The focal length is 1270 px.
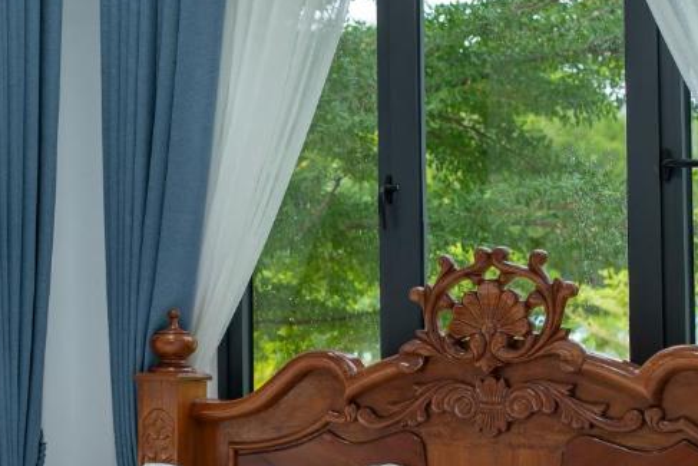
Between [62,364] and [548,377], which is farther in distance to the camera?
[62,364]

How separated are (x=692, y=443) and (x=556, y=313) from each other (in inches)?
14.3

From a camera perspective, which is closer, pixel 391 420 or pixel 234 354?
pixel 391 420

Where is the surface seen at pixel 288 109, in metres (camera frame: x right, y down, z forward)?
(-0.14, -0.29, 3.04)

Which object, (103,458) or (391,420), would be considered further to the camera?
(103,458)

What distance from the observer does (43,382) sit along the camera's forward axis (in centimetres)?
323

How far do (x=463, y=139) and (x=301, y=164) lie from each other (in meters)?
0.44

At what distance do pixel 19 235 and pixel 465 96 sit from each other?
113 cm

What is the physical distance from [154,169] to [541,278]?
1031 mm

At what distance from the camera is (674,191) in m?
2.76

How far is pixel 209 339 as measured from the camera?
3.14 m

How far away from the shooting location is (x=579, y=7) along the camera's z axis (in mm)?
2925

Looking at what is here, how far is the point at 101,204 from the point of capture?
351 cm

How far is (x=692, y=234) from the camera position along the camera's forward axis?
9.10ft

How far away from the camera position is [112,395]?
10.5 feet

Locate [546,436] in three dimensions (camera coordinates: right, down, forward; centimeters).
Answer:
(40, 41, 262)

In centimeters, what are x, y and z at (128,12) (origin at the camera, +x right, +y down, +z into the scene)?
(-56, -56, 324)

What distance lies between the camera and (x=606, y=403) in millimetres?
2586

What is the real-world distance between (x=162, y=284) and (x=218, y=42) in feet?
2.00

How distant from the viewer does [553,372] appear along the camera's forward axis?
2.65 m

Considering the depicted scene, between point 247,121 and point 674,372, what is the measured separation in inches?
45.8
